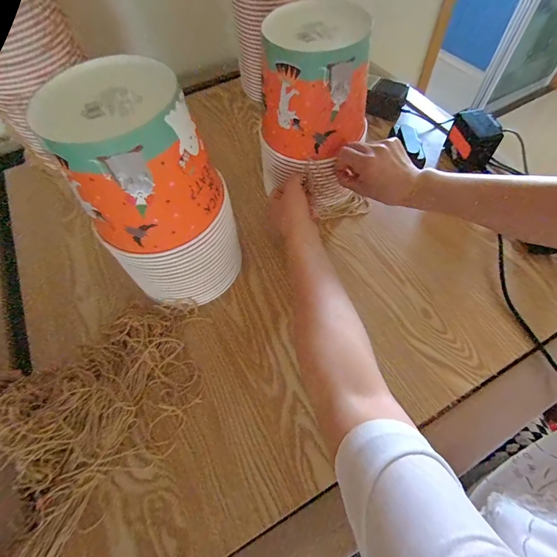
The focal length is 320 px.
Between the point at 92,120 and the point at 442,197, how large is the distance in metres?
0.39

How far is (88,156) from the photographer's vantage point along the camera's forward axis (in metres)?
0.26

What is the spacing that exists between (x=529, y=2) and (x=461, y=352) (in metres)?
2.22

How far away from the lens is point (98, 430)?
36.2cm

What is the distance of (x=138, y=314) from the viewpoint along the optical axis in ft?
1.46

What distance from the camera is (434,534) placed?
0.17 metres

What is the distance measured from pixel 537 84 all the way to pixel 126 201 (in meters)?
2.57

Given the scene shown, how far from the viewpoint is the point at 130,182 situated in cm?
27.9

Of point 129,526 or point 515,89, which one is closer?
point 129,526

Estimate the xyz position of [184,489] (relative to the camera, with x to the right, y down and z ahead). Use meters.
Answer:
(-0.104, 0.233, 0.354)

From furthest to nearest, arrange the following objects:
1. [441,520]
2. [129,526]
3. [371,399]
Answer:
[129,526] > [371,399] > [441,520]

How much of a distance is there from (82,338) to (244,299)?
0.22 metres

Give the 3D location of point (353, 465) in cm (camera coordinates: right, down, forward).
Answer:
(5.5, 13.7, 23.4)

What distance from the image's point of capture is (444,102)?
2226 millimetres

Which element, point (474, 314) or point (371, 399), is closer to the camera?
point (371, 399)

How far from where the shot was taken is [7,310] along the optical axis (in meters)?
0.48

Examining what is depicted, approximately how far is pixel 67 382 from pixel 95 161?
0.28 m

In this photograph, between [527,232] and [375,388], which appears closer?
[375,388]

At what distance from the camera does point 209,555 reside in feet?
1.07

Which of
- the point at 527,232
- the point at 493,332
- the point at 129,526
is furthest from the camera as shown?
the point at 493,332

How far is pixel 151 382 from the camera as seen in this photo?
15.76 inches

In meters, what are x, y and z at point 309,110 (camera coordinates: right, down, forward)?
(0.038, -0.207, 0.392)

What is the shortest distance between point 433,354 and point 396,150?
0.27 meters
